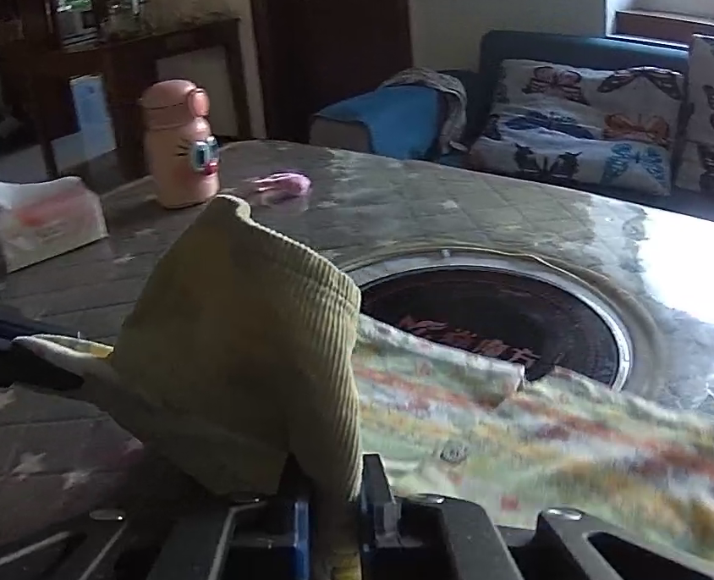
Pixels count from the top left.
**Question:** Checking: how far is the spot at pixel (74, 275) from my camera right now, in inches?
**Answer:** 24.2 in

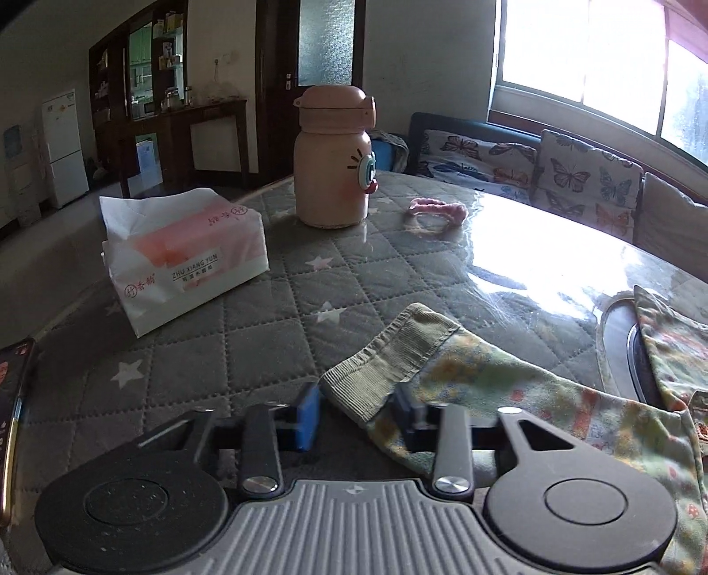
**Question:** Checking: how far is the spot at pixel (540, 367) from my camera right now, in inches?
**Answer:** 7.3 in

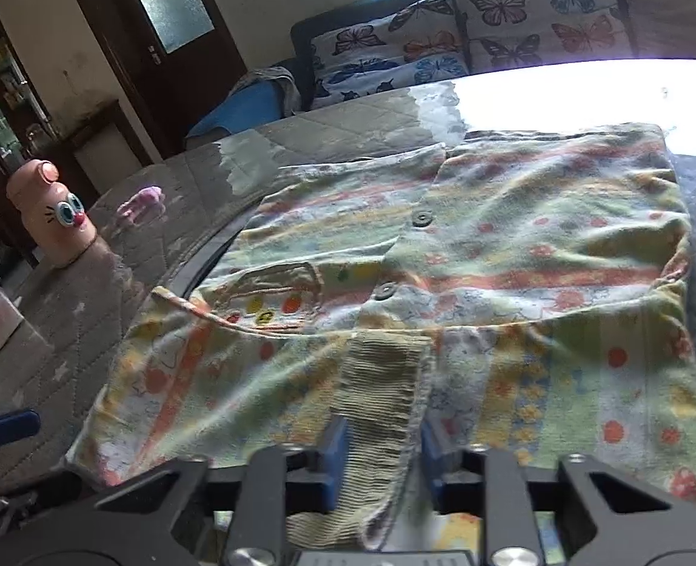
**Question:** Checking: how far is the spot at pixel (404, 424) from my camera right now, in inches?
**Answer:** 6.6 in

